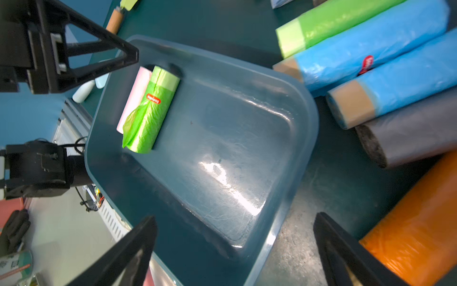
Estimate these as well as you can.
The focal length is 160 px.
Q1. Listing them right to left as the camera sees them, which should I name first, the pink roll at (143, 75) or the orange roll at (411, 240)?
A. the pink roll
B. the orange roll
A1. B

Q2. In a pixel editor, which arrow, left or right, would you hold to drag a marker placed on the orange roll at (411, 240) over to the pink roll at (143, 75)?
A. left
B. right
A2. A

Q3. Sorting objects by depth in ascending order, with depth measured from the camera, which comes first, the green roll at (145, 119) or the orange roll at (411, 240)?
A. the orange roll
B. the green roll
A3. A

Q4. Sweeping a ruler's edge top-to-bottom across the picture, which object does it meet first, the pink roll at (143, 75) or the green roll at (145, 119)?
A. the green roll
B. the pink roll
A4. B

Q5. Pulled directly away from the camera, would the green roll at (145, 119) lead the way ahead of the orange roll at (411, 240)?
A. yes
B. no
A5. A

